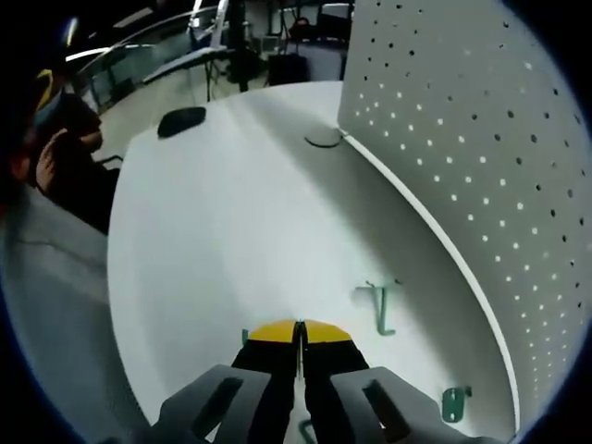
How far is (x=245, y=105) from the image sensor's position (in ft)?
1.042

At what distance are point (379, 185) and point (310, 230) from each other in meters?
0.105

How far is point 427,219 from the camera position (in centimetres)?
18.7

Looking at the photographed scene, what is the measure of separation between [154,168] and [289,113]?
0.788 feet

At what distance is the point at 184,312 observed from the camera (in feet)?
0.433

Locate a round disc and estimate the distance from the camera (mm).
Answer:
(324, 137), 254 mm

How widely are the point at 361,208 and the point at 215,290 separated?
15.7cm

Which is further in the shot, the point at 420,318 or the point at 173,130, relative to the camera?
the point at 173,130

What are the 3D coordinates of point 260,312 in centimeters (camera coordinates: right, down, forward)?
(-3.0, 6.3, 13.8)

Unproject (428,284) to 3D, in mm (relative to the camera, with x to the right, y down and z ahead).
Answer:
(122, 52, 151)

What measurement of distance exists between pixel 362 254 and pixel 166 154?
0.997ft

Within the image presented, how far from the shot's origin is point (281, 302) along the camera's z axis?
144mm

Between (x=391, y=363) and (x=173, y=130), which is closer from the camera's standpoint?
(x=391, y=363)

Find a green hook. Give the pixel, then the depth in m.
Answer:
(381, 307), 0.139 m

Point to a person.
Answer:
(55, 157)

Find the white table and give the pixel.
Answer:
(231, 231)

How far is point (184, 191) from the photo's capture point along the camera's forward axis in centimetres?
19.9

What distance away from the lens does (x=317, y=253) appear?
16.6cm

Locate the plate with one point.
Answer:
(480, 139)

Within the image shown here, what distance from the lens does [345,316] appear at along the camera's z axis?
0.454ft

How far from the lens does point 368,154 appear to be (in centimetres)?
23.7

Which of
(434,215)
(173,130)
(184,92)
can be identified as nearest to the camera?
(434,215)
